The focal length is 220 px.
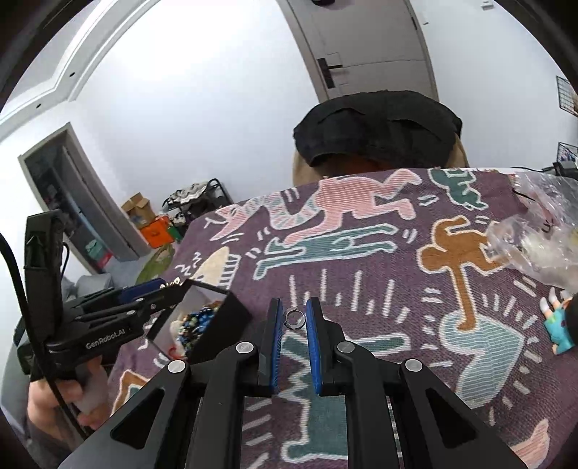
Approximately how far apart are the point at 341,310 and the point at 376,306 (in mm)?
42

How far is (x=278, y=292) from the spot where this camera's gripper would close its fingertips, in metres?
0.182

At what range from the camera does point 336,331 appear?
0.297 ft

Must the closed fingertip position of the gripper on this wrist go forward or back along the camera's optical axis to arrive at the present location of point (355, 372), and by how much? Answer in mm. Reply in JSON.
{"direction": "back", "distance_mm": 69}

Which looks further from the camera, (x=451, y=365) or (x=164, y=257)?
(x=164, y=257)

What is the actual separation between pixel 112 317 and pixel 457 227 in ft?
1.380

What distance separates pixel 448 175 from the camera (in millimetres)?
331

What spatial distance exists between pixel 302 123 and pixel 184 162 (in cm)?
156.0

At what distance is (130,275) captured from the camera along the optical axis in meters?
2.183

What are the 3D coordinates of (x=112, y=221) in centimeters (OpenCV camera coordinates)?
(-222.0, -33.4, 207.1)

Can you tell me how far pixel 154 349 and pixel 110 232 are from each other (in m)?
2.857

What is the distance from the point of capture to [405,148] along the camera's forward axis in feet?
1.522

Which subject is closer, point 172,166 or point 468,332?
point 468,332

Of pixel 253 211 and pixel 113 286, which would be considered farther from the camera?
pixel 113 286

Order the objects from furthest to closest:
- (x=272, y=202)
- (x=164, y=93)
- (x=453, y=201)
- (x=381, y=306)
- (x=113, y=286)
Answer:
(x=164, y=93) > (x=113, y=286) > (x=272, y=202) > (x=453, y=201) > (x=381, y=306)

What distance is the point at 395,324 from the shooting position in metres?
0.214

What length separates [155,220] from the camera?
84.72 inches

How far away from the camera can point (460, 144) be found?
16.68 inches

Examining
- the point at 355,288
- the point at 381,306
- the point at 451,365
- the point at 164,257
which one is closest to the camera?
the point at 451,365

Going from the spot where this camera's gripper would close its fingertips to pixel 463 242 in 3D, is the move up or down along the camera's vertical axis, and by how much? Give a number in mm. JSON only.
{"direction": "up", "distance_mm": 44}

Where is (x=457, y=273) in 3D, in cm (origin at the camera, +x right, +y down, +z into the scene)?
(20.6, 3.2, 22.2)

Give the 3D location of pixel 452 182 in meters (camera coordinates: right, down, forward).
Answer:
(0.300, -0.124, 0.324)

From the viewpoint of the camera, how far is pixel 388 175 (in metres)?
0.375

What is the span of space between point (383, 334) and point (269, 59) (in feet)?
5.456

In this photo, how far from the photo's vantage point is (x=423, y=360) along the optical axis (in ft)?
0.567

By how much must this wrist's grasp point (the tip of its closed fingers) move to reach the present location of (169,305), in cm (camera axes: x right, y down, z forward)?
(-11.2, 1.5, 4.5)

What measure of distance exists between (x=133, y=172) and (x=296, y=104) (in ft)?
5.963
